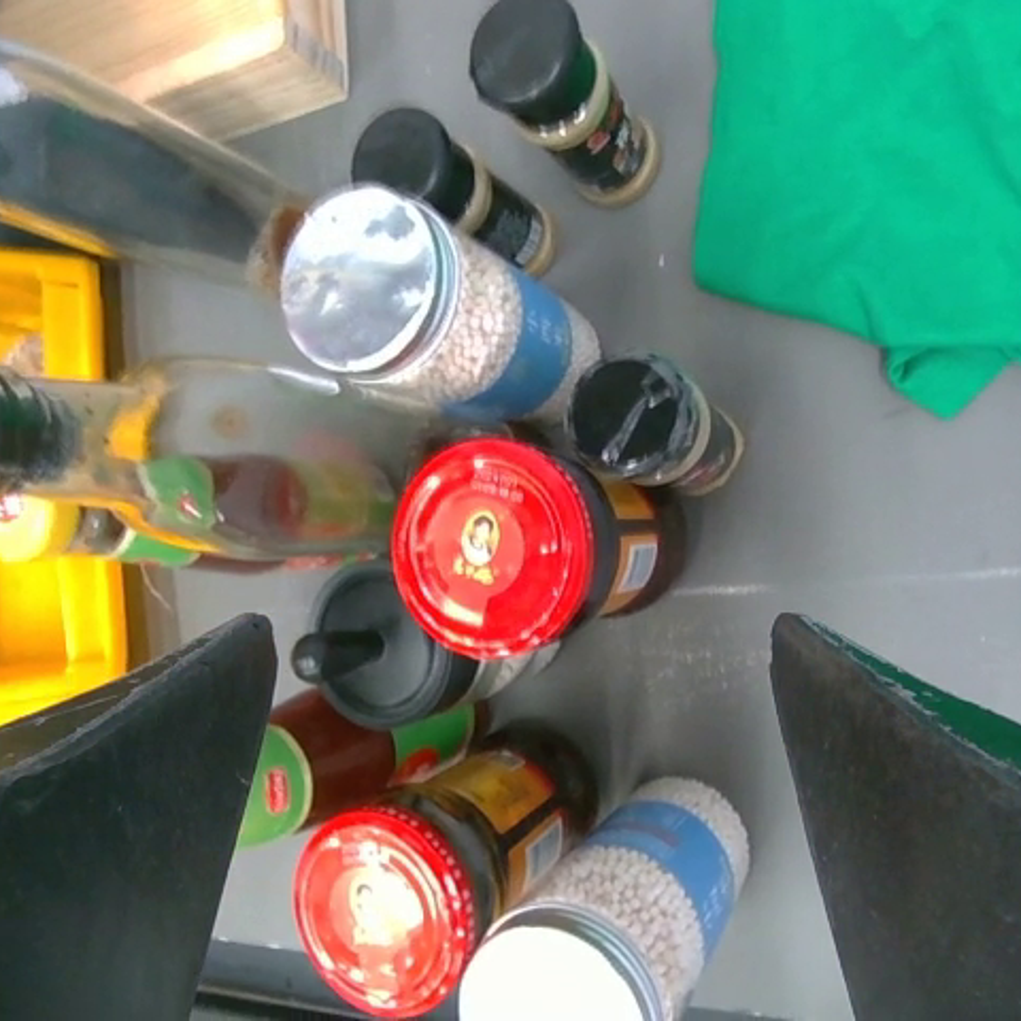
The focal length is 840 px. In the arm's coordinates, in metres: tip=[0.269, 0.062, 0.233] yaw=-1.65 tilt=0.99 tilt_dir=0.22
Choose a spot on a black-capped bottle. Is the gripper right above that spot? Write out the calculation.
Black-capped bottle: at (539, 73)
Going straight down, the gripper lands at: (739, 592)
Offset right in the picture ≈ -0.045 m
Offset up in the picture ≈ 0.175 m
Picture right, in the arm's axes = (cos(yaw), sin(yaw)) = (cos(-1.65), sin(-1.65)) = (-0.079, -0.997)
Picture up, in the arm's axes = (-sin(yaw), cos(yaw)) = (0.997, -0.079)
Move = offset right × picture right + offset up × picture up = -0.045 × (-0.079, -0.997) + 0.175 × (0.997, -0.079) = (0.178, 0.031) m
Goal = tip + move = (0.269, 0.062) + (0.178, 0.031) = (0.447, 0.093) m
Length of the move = √(0.178² + 0.031²) = 0.181 m
Lined up (within 0.02 m)? 0.181 ≥ 0.02, so no
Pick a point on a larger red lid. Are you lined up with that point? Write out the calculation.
Larger red lid: at (492, 541)
Going straight down, the gripper lands at: (739, 592)
Offset right in the picture ≈ -0.050 m
Offset up in the picture ≈ 0.018 m
Picture right, in the arm's axes = (cos(yaw), sin(yaw)) = (cos(-1.65), sin(-1.65)) = (-0.079, -0.997)
Picture up, in the arm's axes = (-sin(yaw), cos(yaw)) = (0.997, -0.079)
Move = offset right × picture right + offset up × picture up = -0.050 × (-0.079, -0.997) + 0.018 × (0.997, -0.079) = (0.022, 0.048) m
Goal = tip + move = (0.269, 0.062) + (0.022, 0.048) = (0.291, 0.110) m
Length of the move = √(0.022² + 0.048²) = 0.053 m
Lined up (within 0.02 m)? 0.053 ≥ 0.02, so no
